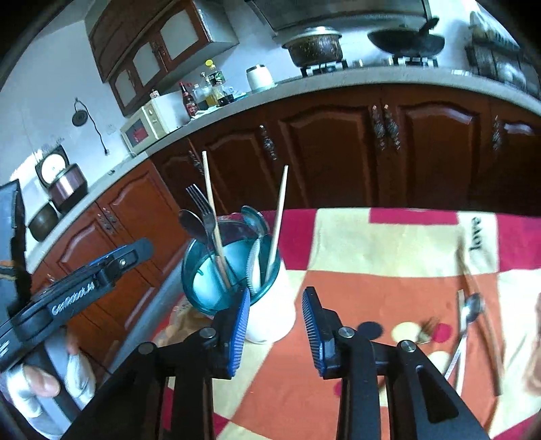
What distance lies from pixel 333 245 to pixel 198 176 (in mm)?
865

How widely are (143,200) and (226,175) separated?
0.542 metres

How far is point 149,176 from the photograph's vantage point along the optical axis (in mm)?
1031

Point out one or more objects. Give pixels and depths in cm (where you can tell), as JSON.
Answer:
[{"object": "chopstick", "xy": [488, 326]}, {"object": "blurred fork", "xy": [428, 330], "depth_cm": 19.3}, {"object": "spoon", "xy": [468, 318]}, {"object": "tablecloth", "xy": [389, 271], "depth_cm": 27.8}, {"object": "white cup", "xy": [271, 315], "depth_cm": 21.9}, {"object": "pale ridged utensil", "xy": [254, 267], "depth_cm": 19.7}]

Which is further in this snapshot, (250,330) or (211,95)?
(211,95)

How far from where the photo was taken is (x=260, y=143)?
0.727 meters

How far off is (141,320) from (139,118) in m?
1.309

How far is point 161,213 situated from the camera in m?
1.131

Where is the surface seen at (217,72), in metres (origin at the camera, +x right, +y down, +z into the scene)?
(-0.262, -0.790, 0.723)

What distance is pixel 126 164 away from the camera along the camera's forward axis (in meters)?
0.881

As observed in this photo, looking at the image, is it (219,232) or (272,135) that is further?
(272,135)

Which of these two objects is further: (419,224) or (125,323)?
(125,323)

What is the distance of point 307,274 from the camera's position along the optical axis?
33.6 cm

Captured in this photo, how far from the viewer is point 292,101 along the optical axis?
563 mm

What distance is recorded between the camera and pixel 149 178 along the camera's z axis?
1028mm

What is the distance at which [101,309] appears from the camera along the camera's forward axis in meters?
0.793

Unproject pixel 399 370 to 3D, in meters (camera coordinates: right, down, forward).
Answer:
(0.048, 0.049, 0.056)

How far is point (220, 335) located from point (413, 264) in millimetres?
299
